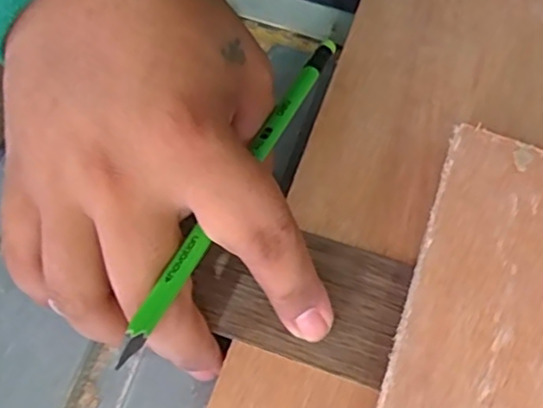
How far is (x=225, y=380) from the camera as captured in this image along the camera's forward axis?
22.4 centimetres

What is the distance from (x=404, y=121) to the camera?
0.266 metres

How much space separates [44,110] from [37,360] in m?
0.104

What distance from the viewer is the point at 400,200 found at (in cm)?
25.1

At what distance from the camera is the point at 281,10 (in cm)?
33.0

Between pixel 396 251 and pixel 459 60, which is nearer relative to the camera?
pixel 396 251

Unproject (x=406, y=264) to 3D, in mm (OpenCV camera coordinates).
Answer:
(52, 23, 240)

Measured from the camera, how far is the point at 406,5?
0.948 ft

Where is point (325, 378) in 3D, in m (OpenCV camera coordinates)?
(0.020, 0.063, 0.224)

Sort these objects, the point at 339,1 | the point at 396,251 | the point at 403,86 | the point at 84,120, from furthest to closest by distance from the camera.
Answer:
1. the point at 339,1
2. the point at 403,86
3. the point at 396,251
4. the point at 84,120

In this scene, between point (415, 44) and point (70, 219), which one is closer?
point (70, 219)

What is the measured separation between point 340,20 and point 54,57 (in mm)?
173

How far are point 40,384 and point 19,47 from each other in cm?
12.5

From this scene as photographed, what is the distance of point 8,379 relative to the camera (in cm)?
24.2

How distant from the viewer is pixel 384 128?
0.265 meters

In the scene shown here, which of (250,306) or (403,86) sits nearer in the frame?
(250,306)

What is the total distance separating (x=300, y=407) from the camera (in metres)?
0.221

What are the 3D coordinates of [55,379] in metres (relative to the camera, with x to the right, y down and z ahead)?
(-0.082, 0.067, 0.241)

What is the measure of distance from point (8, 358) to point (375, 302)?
0.470ft

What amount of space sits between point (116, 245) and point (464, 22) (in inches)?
7.60

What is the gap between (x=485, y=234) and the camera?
0.734 feet

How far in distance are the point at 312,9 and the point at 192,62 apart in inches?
6.23

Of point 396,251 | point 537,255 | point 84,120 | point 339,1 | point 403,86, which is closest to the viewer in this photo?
point 84,120
